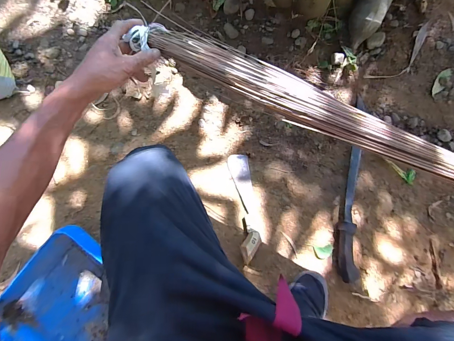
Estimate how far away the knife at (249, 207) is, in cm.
76.6
